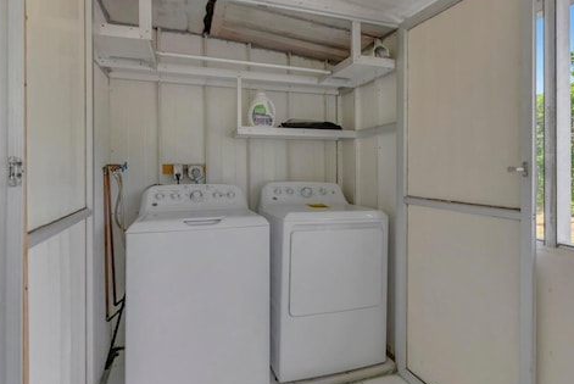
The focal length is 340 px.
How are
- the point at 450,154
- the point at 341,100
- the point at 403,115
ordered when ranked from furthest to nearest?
the point at 341,100 → the point at 403,115 → the point at 450,154

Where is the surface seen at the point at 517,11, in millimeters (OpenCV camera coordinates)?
(970, -758, 1333)

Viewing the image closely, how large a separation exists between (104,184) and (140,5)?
1.12 m

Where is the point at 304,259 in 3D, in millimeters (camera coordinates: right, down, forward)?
(111, 393, 2069)

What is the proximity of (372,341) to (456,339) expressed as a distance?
0.60 m

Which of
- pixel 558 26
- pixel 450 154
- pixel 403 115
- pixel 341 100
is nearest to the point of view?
pixel 558 26

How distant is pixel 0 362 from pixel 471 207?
1.76 m

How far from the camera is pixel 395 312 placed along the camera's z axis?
2265 millimetres

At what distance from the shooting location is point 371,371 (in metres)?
2.20

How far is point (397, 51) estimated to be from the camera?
212 centimetres

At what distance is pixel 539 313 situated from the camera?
139 centimetres

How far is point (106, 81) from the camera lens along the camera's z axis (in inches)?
91.4

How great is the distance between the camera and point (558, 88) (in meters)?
1.33

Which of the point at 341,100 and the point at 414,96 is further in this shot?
the point at 341,100

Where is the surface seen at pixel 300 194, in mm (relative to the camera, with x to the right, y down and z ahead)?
(114, 14, 2653)

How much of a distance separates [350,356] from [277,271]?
2.35ft

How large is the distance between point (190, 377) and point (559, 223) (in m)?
1.92

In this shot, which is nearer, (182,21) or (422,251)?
(422,251)

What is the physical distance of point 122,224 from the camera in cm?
249

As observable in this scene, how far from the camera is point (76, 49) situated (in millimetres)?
1411

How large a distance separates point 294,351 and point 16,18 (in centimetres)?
196

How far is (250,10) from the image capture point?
218cm

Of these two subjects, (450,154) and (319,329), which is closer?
(450,154)
